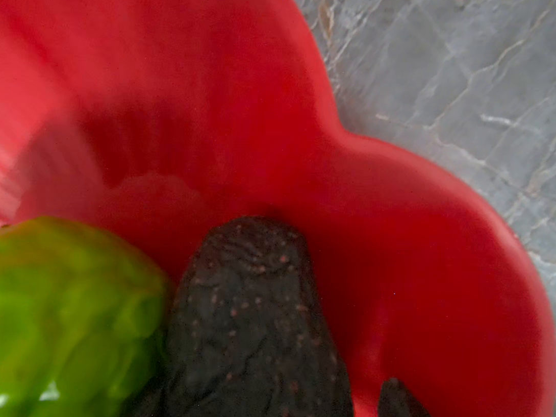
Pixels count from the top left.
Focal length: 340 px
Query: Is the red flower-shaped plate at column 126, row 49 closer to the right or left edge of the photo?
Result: left
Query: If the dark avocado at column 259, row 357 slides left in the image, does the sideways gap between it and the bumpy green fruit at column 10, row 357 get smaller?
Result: yes
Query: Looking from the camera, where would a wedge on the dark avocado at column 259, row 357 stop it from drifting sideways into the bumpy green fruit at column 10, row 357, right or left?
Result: left
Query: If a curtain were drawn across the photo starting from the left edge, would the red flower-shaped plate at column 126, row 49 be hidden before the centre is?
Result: yes
